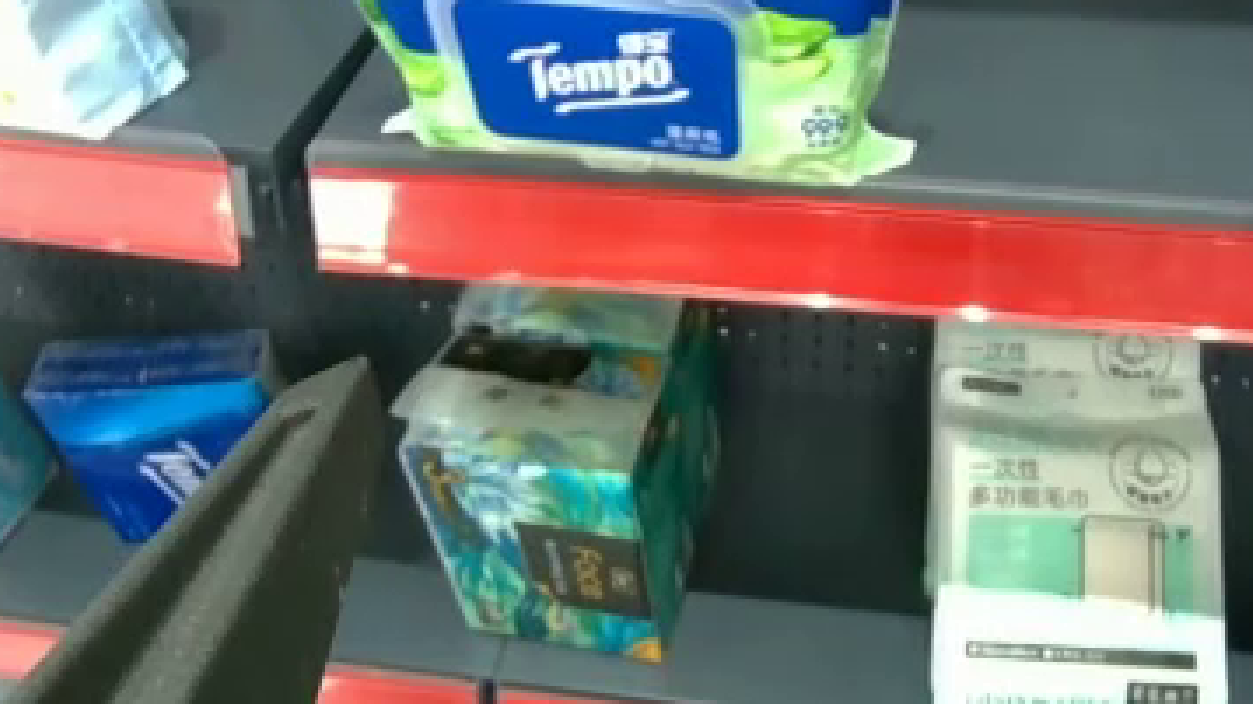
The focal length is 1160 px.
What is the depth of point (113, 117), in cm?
42.3
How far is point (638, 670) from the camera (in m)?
0.696
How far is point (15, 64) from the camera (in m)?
0.398
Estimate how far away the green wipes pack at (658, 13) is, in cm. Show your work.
Actual size: about 17.3 cm
Opposite edges: (359, 2), (891, 23)
Size in pixels = sqrt((891 - 359)^2 + (23 - 2)^2) = 532 px
Depth = focal length * actual size / size in pixels = 1160 * 17.3 / 532 = 37.7 cm
